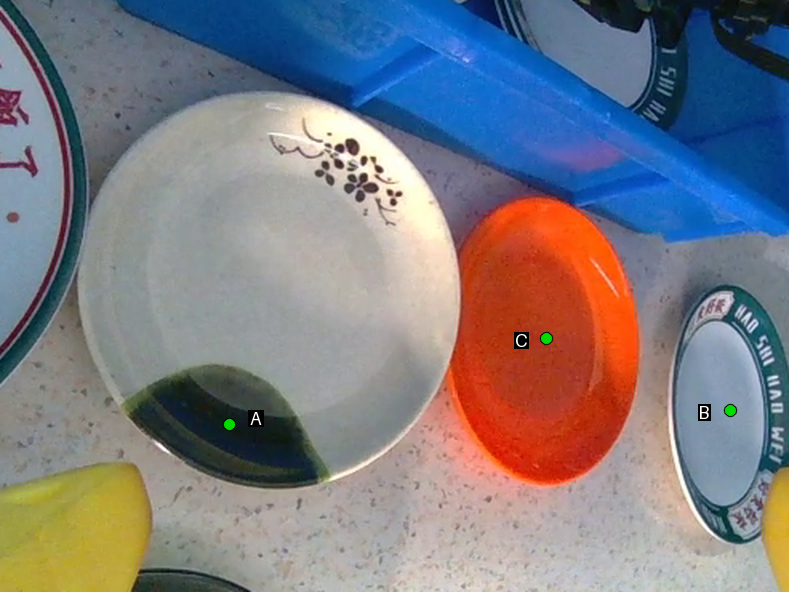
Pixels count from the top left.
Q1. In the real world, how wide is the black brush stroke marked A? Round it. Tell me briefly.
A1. 0.04m

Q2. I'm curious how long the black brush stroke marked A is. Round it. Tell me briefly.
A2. Somewhere around 0.07m.

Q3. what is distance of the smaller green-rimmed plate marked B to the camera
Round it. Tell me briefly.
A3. It's 0.47m away.

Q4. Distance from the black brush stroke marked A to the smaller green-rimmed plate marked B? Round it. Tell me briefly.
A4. My estimate is 0.38m.

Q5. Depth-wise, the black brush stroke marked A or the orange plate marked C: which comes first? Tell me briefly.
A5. The black brush stroke.

